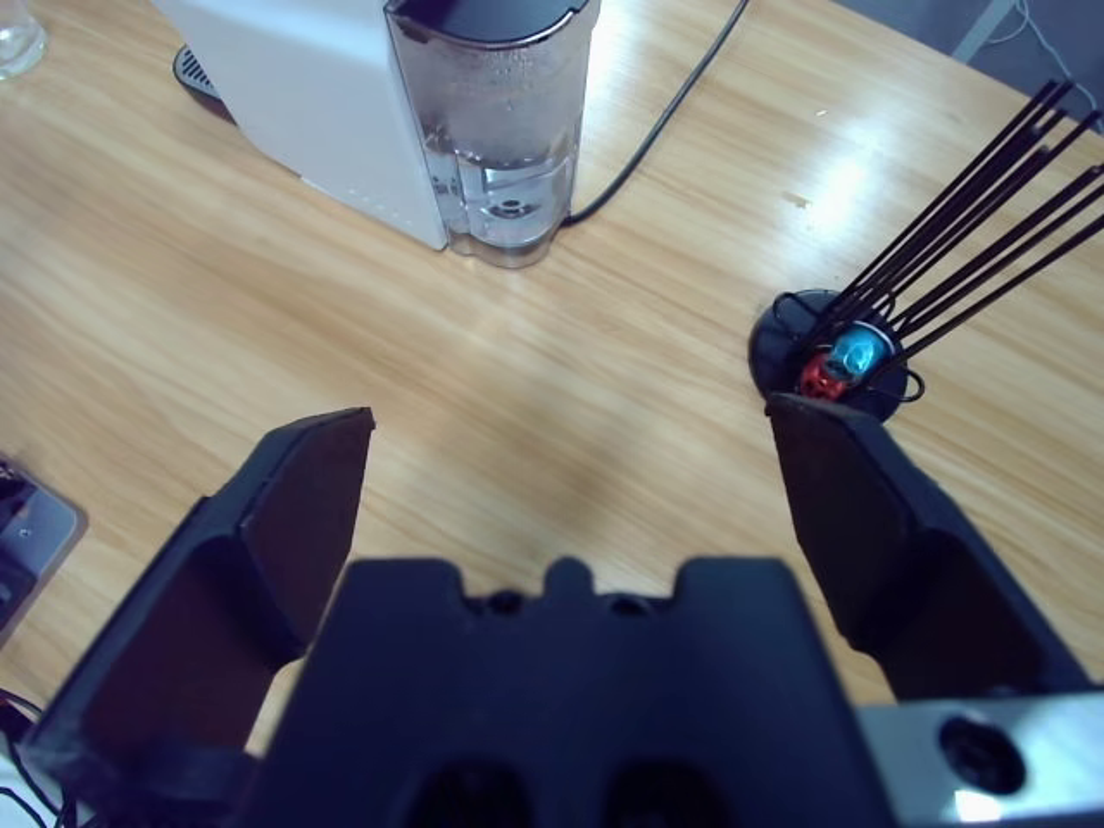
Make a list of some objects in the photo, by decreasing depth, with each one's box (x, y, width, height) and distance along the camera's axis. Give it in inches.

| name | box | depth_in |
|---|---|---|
| blue coffee capsule | [825, 323, 69, 62] | 11.5 |
| white coffee machine | [154, 0, 446, 267] | 10.3 |

